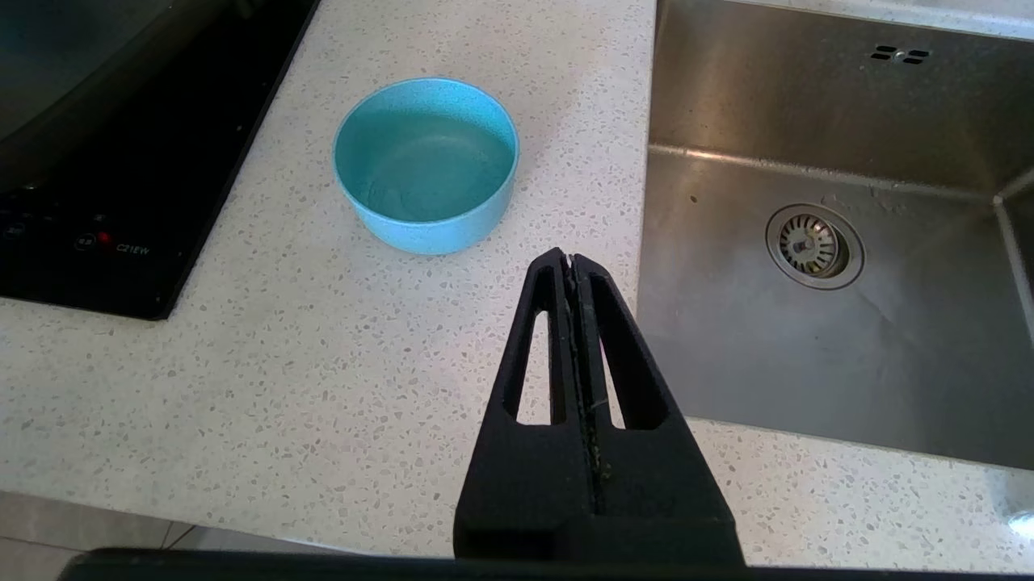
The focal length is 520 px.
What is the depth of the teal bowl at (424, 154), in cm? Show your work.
True size ≈ 11.1 cm
Endpoints: (406, 251), (439, 78)
Apparent size = sqrt((439 - 406)^2 + (251 - 78)^2) = 176 px
Depth = focal length * true size / apparent size = 520 * 11.1 / 176 = 32.8 cm
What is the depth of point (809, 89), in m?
0.451
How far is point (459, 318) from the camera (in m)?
0.310
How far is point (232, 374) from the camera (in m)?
0.298
